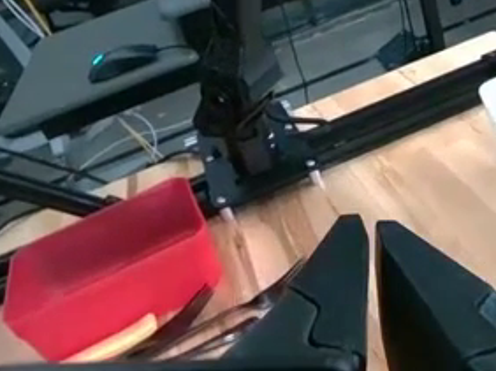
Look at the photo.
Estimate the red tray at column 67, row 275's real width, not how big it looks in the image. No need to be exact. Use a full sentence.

For the red tray at column 67, row 275, the width is 18 centimeters.

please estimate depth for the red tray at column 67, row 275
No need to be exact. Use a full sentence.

Seen from the camera, the red tray at column 67, row 275 lies at a depth of 58 centimeters.

